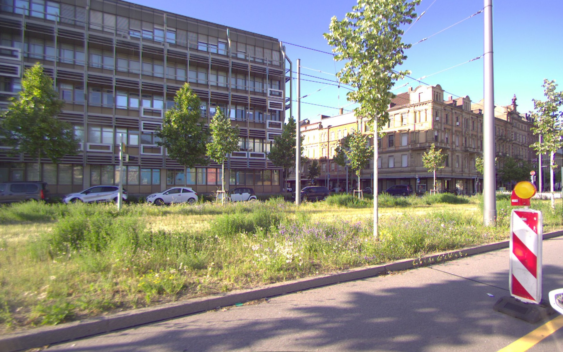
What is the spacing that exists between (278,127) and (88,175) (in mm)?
22586

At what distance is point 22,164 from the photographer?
28.5m

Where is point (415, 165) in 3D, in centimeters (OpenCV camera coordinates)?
(2449, -227, 5382)

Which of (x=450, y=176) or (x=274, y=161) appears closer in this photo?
(x=274, y=161)

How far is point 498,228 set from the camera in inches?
317

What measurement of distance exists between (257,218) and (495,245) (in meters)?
5.96

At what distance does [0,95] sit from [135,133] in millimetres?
11827

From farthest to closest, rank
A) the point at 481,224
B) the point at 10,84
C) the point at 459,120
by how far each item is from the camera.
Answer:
the point at 459,120 → the point at 10,84 → the point at 481,224

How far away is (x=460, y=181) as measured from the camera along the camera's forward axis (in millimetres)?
57798

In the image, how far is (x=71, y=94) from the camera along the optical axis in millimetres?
30206

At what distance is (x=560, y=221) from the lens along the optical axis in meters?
10.7

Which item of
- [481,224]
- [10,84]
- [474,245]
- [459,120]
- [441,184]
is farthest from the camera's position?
[459,120]

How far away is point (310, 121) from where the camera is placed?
250 feet

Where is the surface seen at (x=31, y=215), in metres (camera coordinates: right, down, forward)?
(-9.36, 1.32, 10.71)

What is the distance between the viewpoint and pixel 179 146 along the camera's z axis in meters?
25.2

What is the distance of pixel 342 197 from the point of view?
68.8ft

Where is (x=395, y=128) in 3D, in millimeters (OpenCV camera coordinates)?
(22126, -9351, 57008)

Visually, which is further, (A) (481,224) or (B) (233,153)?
(B) (233,153)

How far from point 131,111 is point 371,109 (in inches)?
1285

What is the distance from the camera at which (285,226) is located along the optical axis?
283 inches

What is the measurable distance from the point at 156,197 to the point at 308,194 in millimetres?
14528

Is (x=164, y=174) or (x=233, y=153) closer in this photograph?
(x=164, y=174)

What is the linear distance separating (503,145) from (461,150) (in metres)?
22.8
